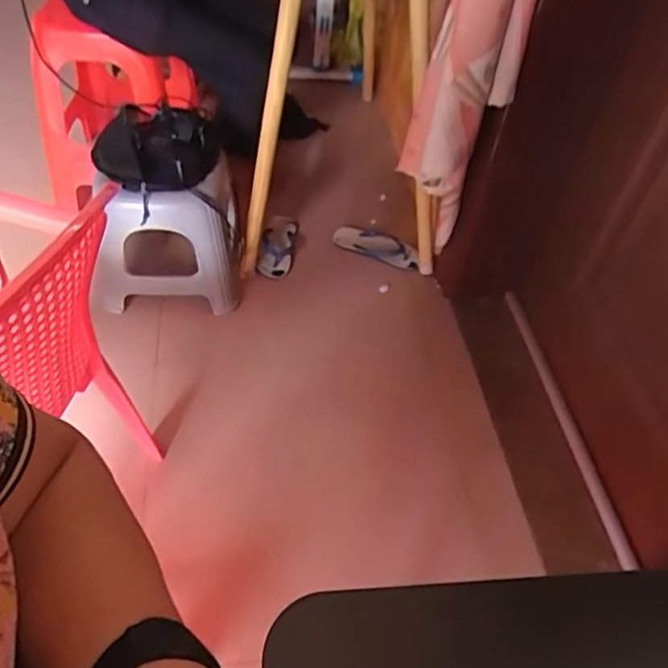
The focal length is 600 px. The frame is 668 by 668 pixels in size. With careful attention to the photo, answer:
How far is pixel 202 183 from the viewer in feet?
3.84

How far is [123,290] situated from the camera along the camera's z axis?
1.29 meters

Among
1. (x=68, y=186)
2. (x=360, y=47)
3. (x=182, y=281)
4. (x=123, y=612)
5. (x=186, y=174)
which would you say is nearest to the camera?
(x=123, y=612)

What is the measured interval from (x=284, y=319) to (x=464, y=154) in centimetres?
60.9

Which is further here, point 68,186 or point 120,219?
point 68,186

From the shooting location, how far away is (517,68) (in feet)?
3.32

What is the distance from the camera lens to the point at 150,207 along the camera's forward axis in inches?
45.84

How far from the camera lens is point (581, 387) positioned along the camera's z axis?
4.425 feet

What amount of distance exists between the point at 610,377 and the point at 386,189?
0.78 metres

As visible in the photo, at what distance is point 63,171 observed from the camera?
4.634 ft

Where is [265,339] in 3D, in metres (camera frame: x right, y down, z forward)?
(-0.169, 0.013, 1.493)

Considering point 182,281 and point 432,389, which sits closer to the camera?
point 182,281

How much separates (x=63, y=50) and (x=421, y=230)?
2.887ft

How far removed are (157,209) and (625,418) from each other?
3.498ft

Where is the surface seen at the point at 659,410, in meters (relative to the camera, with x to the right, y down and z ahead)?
(0.655, 0.155, 1.210)

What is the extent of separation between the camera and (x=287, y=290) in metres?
1.50

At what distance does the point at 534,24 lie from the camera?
79.8 cm

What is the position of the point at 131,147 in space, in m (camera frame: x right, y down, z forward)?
(-0.392, -0.361, 1.165)

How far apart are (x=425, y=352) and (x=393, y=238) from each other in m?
0.35

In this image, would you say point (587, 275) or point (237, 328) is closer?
point (587, 275)

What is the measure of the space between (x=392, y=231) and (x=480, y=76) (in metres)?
0.72

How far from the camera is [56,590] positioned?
30.3cm

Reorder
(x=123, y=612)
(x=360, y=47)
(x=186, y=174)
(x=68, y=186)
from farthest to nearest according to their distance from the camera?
(x=360, y=47) > (x=68, y=186) > (x=186, y=174) > (x=123, y=612)
